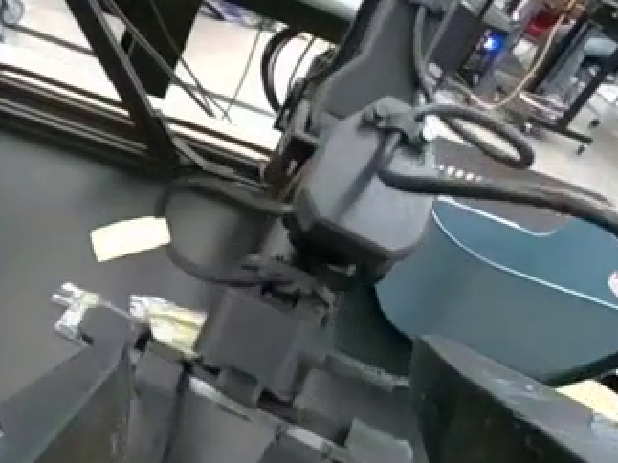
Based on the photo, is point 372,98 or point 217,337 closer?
point 217,337

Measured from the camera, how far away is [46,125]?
0.594 m

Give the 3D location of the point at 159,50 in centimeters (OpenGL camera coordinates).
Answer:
(-23.7, 28.5, -97.0)

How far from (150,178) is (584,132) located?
4.694 meters

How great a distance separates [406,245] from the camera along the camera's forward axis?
288mm

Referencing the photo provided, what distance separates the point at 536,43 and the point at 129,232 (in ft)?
14.909

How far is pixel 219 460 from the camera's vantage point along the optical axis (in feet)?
1.314

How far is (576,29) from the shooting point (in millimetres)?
4445

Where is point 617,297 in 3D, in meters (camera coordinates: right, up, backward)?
(0.318, -0.071, -0.706)

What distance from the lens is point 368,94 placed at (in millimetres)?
374

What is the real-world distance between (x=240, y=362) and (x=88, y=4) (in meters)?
0.401

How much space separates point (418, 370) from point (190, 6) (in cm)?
92.5

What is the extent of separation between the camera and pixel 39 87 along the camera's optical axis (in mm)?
636

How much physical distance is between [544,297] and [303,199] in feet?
1.146

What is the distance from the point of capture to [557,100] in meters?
4.716

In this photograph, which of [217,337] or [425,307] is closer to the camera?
[217,337]

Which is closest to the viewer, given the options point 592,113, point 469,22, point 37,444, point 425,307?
point 37,444

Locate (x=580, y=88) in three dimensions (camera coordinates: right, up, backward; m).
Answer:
(1.835, 0.975, -4.652)

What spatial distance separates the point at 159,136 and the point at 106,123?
0.070 m

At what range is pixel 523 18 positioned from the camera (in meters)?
4.469

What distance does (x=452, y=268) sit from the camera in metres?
0.549

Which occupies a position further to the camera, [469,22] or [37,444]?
[469,22]

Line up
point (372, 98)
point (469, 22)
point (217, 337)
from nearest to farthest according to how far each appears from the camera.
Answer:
point (217, 337) < point (372, 98) < point (469, 22)
